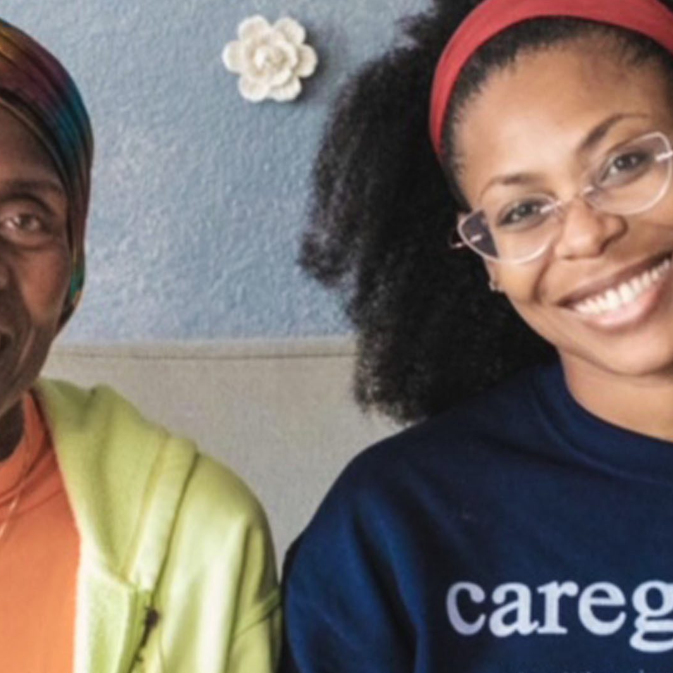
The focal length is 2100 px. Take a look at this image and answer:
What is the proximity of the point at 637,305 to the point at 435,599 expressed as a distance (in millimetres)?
264

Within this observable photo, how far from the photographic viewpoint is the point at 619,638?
1530 mm

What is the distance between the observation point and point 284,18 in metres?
2.12

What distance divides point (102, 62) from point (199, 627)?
0.76 meters

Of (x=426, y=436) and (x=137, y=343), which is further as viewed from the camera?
(x=137, y=343)

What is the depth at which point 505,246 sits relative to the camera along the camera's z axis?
1594 millimetres

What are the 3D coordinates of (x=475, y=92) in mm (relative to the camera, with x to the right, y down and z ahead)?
(108, -188, 1630)

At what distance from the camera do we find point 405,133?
178cm

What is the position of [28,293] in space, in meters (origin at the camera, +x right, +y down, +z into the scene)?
(-0.22, -0.03, 1.53)

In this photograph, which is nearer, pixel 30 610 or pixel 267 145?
pixel 30 610

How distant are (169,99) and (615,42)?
0.65 m

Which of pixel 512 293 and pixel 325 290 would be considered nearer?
pixel 512 293

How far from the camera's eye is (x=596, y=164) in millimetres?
1561

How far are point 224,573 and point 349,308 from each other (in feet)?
1.18

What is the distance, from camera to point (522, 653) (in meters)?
1.54

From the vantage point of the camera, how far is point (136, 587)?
1.55 metres

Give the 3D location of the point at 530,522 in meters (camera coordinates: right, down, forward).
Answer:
(0.15, 0.14, 1.59)

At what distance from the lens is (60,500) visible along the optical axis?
5.32 feet

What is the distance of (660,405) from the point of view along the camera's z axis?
1.61m

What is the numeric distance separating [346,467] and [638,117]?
0.36 m

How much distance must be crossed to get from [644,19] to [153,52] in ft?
2.15
